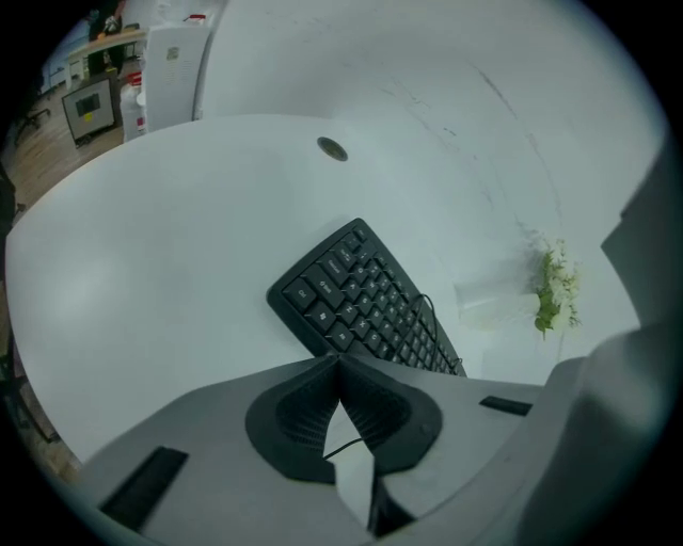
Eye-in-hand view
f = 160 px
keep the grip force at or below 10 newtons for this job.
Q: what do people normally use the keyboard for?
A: typing on a computer
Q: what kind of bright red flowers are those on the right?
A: the flowers aren't red, they're white with green leaves.
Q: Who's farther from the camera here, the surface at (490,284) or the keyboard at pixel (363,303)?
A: The surface at (490,284) is further.
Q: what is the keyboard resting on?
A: a white table
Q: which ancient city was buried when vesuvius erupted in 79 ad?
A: pompeii
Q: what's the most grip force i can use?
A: 10 newtons
